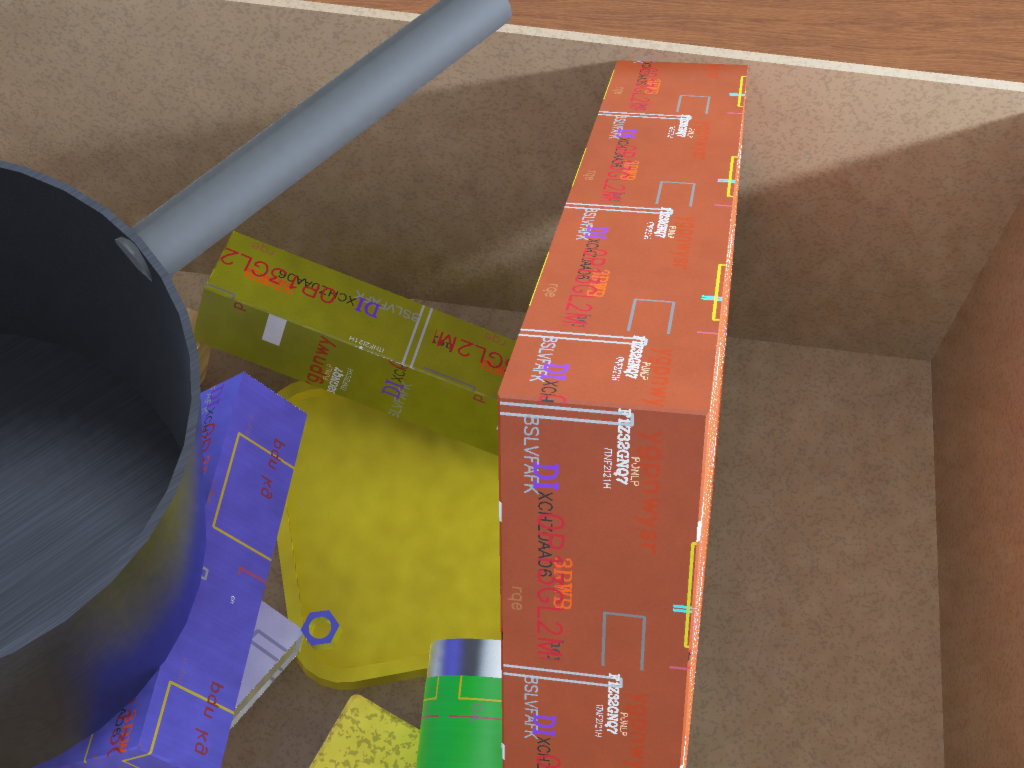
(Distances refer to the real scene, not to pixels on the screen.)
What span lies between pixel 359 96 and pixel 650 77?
14.2 centimetres

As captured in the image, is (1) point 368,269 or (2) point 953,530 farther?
(1) point 368,269

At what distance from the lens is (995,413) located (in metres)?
0.672

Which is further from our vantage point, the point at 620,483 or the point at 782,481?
the point at 782,481

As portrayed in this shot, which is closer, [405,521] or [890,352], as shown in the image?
[405,521]

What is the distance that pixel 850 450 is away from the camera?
769mm

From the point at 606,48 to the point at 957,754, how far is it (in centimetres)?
36.1

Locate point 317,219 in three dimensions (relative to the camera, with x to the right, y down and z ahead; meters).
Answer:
(-0.102, -0.087, 0.754)

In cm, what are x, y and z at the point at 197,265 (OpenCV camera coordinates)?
(-17.7, -6.7, 80.5)

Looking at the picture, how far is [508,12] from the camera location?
1.803 feet

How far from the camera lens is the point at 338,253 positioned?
77.8 cm

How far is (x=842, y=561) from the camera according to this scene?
0.736m

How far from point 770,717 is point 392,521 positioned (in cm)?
21.1

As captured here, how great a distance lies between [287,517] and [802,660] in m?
0.267

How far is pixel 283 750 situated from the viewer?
677 millimetres

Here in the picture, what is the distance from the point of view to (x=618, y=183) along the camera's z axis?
507 mm

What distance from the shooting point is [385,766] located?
24.61 inches

